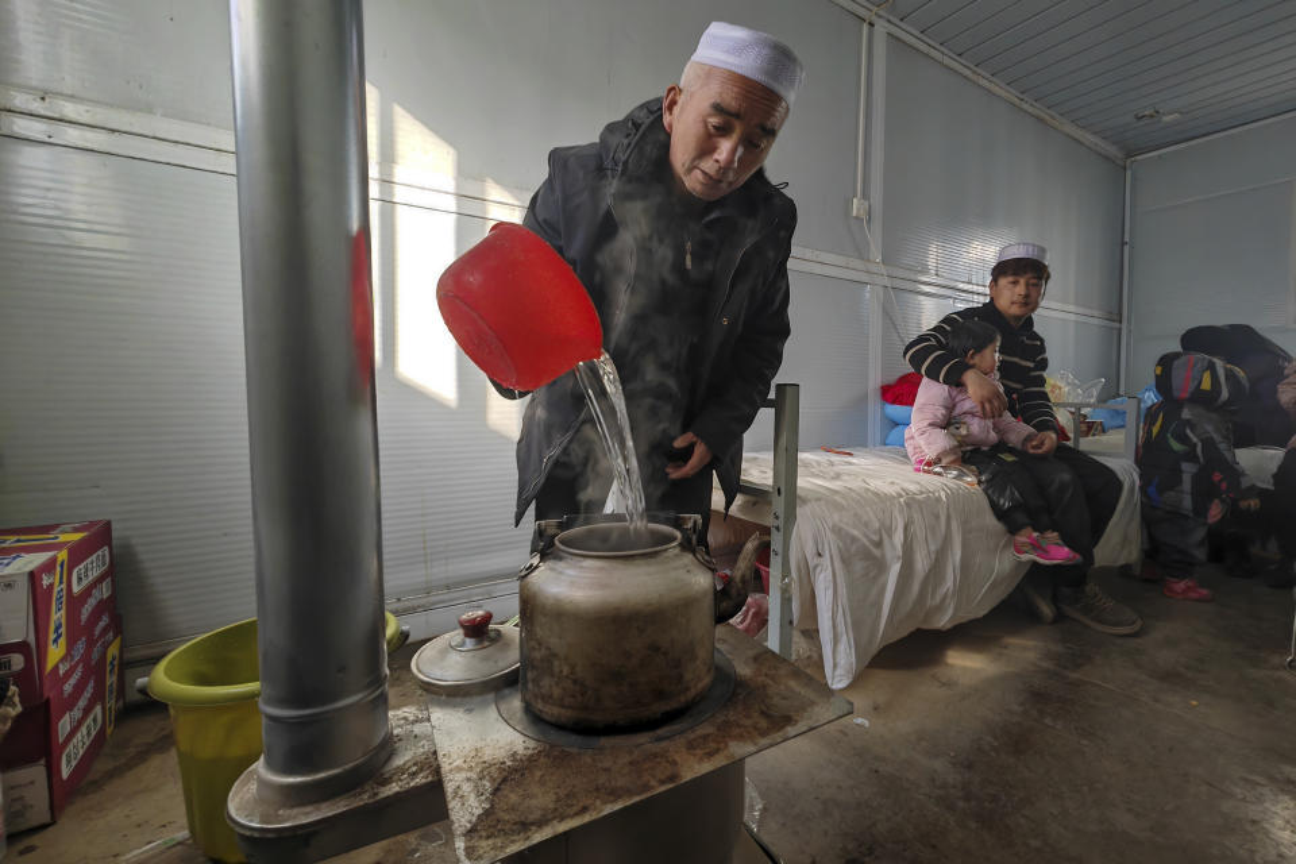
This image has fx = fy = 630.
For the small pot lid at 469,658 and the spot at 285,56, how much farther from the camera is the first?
16.3 centimeters
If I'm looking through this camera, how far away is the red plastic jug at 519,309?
64.7 centimeters
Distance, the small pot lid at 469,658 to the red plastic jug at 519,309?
42.1 centimeters
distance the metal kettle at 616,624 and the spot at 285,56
63.0 centimeters
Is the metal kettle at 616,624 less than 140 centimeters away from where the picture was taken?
yes
